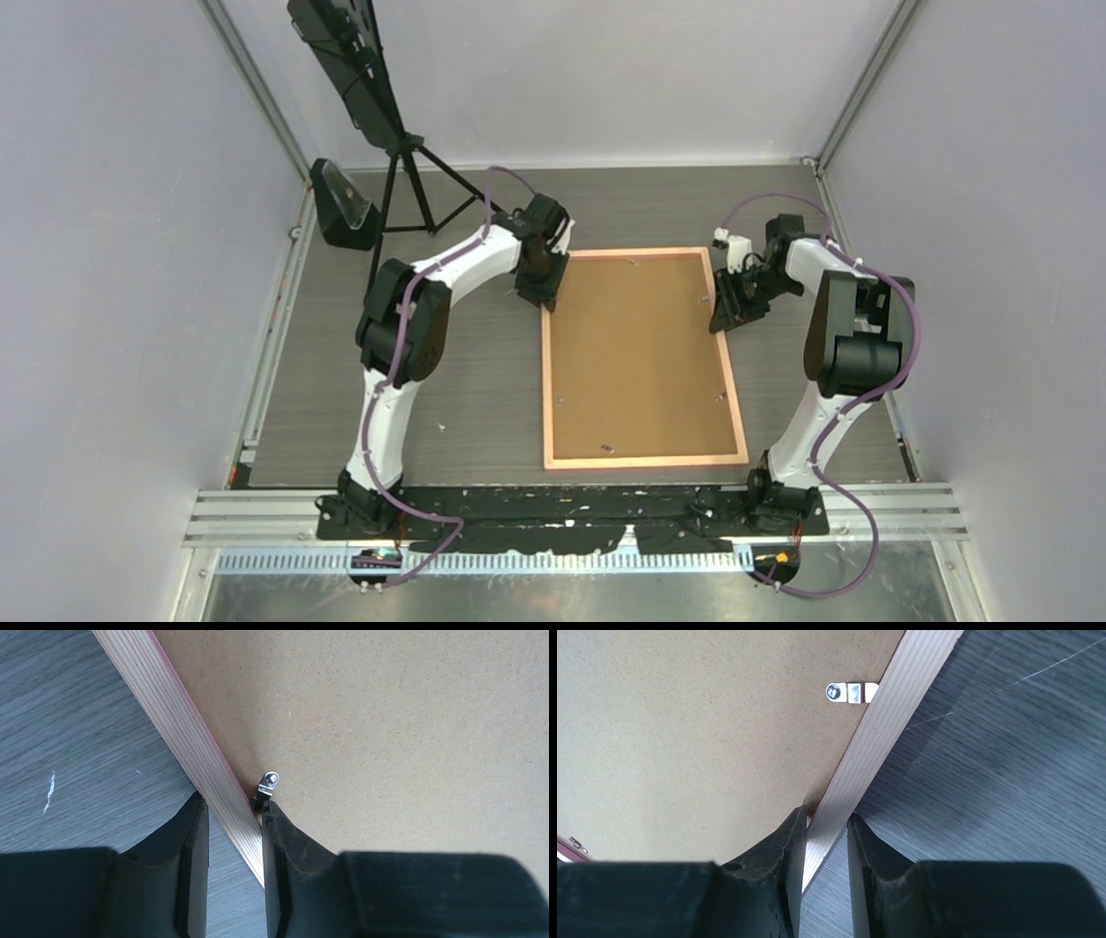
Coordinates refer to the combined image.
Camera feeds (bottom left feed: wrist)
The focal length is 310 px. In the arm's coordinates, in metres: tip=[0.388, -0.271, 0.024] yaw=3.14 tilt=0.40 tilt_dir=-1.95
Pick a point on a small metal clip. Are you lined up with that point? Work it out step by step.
Small metal clip: pixel (270, 782)
Where the gripper would land: (238, 803)
Error right in the picture ≈ 0.018 m
Error up in the picture ≈ 0.005 m
Picture right, in the arm's axes = (cos(yaw), sin(yaw)) = (cos(3.14), sin(3.14)) = (-1.000, 0.002)
Picture up, in the arm's axes = (-sin(yaw), cos(yaw)) = (-0.002, -1.000)
Move = error right * picture right + error up * picture up = 0.018 * (-1.000, 0.002) + 0.005 * (-0.002, -1.000) = (-0.018, -0.005) m
Goal = tip + move = (0.388, -0.271) + (-0.018, -0.005) = (0.370, -0.276) m
Length of the move = sqrt((-0.018)^2 + (-0.005)^2) = 0.019 m
Lined up (within 0.02 m)? 0.019 < 0.02, so yes
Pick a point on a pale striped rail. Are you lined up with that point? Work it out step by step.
Pale striped rail: pixel (156, 688)
Where the gripper would land: (238, 803)
Error right in the picture ≈ -0.031 m
Error up in the picture ≈ 0.058 m
Picture right, in the arm's axes = (cos(yaw), sin(yaw)) = (cos(3.14), sin(3.14)) = (-1.000, 0.002)
Picture up, in the arm's axes = (-sin(yaw), cos(yaw)) = (-0.002, -1.000)
Move = error right * picture right + error up * picture up = -0.031 * (-1.000, 0.002) + 0.058 * (-0.002, -1.000) = (0.031, -0.058) m
Goal = tip + move = (0.388, -0.271) + (0.031, -0.058) = (0.419, -0.329) m
Length of the move = sqrt(0.031^2 + (-0.058)^2) = 0.066 m
Lined up (within 0.02 m)? 0.066 >= 0.02, so no
